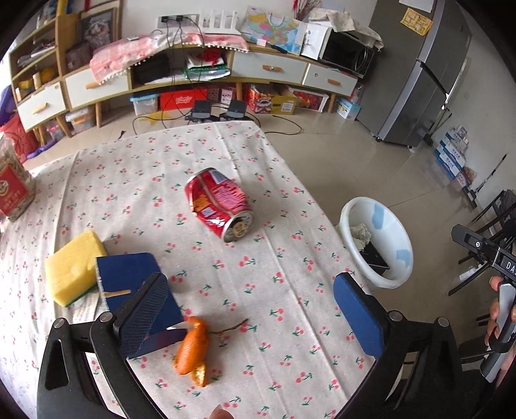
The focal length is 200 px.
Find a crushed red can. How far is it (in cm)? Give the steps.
Location: (217, 201)
Edge pixels: (191, 176), (248, 230)
Apparent size = sqrt((248 - 191)^2 + (230 - 176)^2) = 79 px
Physical size: about 9.3 cm
Depth = focal length * physical size / apparent size = 200 * 9.3 / 79 = 23.5 cm
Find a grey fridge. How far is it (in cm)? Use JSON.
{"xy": [398, 91], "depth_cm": 96.4}
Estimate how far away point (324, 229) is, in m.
0.279
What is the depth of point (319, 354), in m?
0.172
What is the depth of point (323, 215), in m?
0.295
